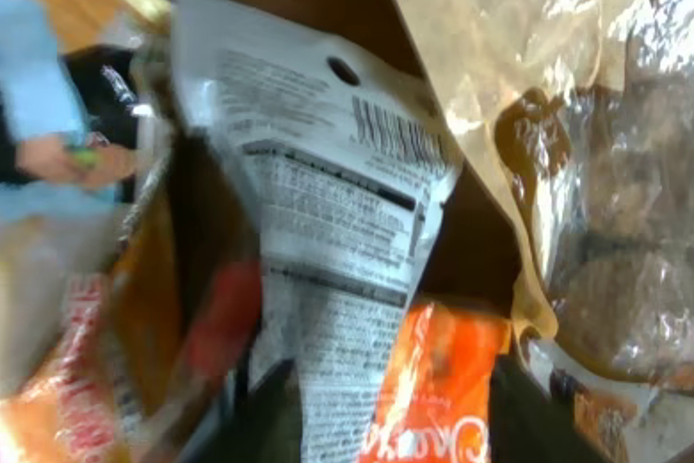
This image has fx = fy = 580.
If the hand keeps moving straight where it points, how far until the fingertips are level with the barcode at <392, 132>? About 5.3cm along the axis.
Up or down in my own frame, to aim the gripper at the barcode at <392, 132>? Move up.
